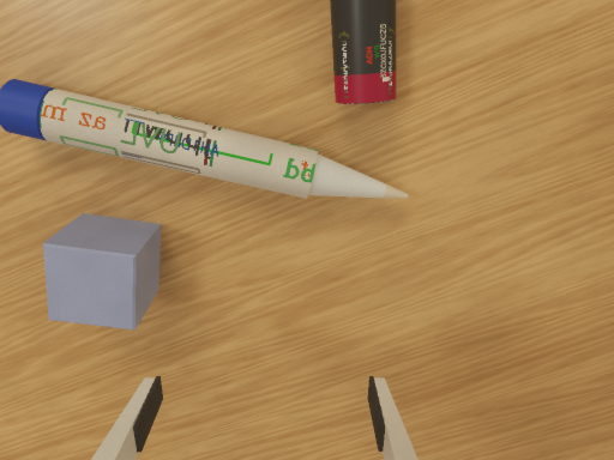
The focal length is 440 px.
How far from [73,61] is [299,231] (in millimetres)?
103

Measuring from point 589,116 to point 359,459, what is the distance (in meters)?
0.194

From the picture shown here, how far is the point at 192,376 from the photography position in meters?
0.209

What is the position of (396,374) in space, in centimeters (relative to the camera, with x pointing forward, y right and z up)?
(21.1, 4.3, -7.0)

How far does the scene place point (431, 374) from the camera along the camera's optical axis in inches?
8.31

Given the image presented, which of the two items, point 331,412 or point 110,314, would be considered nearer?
point 110,314

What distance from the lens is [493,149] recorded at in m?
0.170

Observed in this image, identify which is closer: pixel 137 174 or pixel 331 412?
pixel 137 174

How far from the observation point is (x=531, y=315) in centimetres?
19.9

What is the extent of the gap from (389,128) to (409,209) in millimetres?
34

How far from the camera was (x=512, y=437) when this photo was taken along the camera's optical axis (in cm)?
22.8

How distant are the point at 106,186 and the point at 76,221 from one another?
1.7cm

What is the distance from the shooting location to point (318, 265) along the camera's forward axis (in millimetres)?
188

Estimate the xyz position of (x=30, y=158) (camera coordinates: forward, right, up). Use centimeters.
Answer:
(16.8, -10.6, 2.7)

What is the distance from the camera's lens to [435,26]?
0.502ft

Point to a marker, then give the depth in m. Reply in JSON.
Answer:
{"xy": [179, 144], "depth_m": 0.149}

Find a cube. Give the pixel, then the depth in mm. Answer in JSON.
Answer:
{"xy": [102, 271], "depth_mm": 152}

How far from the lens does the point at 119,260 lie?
0.495ft
